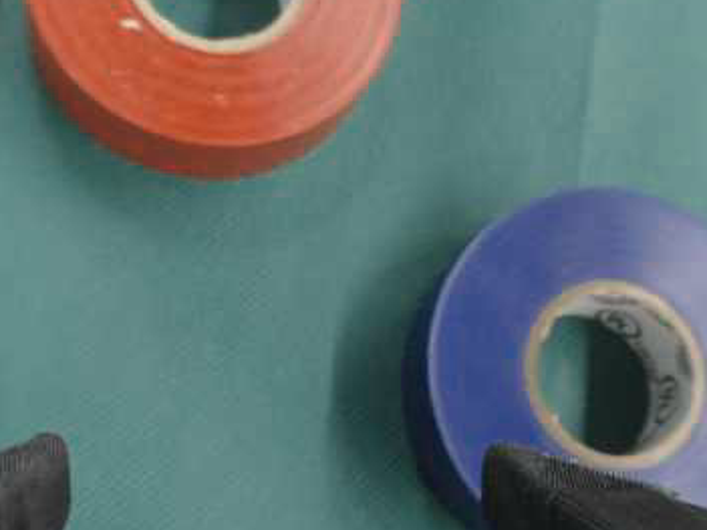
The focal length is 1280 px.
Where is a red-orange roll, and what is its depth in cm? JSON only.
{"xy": [172, 99], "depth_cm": 24.1}
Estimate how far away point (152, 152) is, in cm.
24.8
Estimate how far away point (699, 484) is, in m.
0.245
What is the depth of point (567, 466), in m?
0.146
